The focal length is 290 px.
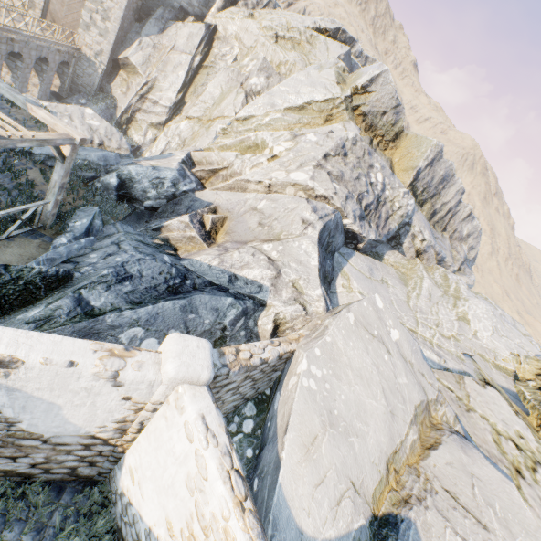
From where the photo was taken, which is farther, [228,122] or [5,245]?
[228,122]

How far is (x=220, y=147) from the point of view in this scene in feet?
50.9

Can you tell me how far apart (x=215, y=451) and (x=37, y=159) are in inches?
493

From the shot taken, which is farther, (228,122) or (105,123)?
(228,122)

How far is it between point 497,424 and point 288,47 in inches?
1197

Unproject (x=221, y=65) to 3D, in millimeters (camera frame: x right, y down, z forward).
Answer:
(-4532, -19171, 26956)

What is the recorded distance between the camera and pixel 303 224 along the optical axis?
31.4ft

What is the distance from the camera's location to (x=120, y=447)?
4678 mm

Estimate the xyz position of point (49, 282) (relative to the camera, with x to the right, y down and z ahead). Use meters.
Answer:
(-4.63, 0.26, 6.22)

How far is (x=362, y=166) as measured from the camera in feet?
46.7

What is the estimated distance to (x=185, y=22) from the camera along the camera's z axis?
2731cm

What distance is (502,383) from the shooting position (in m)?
9.28

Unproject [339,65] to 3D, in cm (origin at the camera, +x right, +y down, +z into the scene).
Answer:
(537, -1588, 2220)

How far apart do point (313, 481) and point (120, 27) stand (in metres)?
36.7

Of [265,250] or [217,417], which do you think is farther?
[265,250]

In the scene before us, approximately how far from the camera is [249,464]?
5.44 metres

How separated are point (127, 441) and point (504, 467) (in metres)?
7.86

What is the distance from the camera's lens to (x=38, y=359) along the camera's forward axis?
3.29m

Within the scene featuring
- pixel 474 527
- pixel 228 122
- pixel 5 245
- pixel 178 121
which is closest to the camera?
pixel 474 527

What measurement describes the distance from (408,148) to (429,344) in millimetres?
16861

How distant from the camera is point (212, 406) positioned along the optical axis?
401cm

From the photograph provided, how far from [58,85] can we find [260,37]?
20053mm

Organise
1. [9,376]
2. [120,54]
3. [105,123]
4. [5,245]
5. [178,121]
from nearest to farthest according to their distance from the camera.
[9,376], [5,245], [105,123], [178,121], [120,54]
